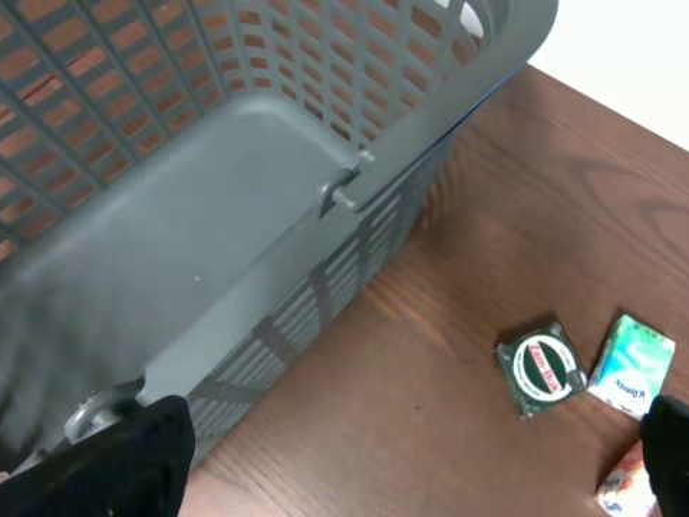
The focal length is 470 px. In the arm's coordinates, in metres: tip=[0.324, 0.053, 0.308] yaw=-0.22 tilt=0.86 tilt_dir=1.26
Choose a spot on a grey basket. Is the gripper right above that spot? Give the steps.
Grey basket: at (185, 273)
Where the gripper would land: (368, 449)
Error right in the image: about -0.173 m
Error up in the image: about 0.145 m
Image right, in the arm's axes = (cos(yaw), sin(yaw)) = (cos(-0.22), sin(-0.22)) = (0.976, -0.218)
Image up, in the arm's axes = (-sin(yaw), cos(yaw)) = (0.218, 0.976)
Move = error right * image right + error up * image up = -0.173 * (0.976, -0.218) + 0.145 * (0.218, 0.976) = (-0.137, 0.179) m
New position = tip + move = (0.324, 0.053) + (-0.137, 0.179) = (0.187, 0.232) m
Length of the move = sqrt((-0.137)^2 + 0.179^2) = 0.225 m
Lined up (within 0.02 m)? 0.225 >= 0.02, so no
